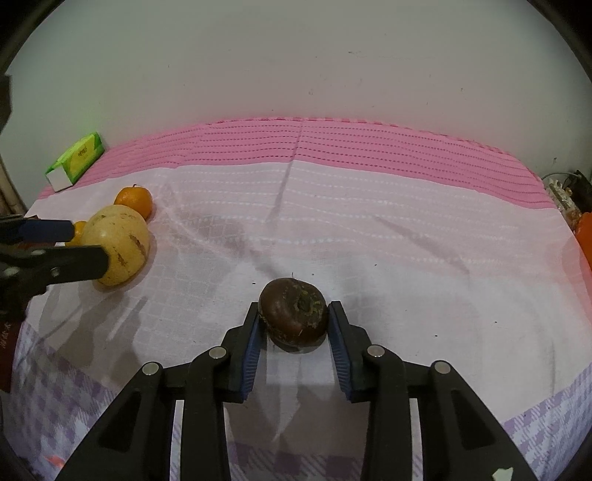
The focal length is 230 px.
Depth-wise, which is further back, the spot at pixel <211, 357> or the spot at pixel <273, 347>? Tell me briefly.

The spot at pixel <273, 347>, it's more distant.

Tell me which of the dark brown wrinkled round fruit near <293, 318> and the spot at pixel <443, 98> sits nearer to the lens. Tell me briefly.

The nearer one is the dark brown wrinkled round fruit near <293, 318>.

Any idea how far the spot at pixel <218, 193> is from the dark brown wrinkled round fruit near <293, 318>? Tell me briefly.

It's about 14.8 cm.

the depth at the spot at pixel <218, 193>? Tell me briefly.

Depth: 19.7 cm.

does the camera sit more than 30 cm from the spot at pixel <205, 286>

no

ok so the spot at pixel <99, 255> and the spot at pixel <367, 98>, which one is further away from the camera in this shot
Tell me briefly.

I think the spot at pixel <367, 98>.

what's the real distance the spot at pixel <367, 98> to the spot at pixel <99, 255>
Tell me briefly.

Roughly 37.6 cm.

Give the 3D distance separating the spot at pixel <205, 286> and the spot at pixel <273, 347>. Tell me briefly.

Around 5.9 cm, point to point.

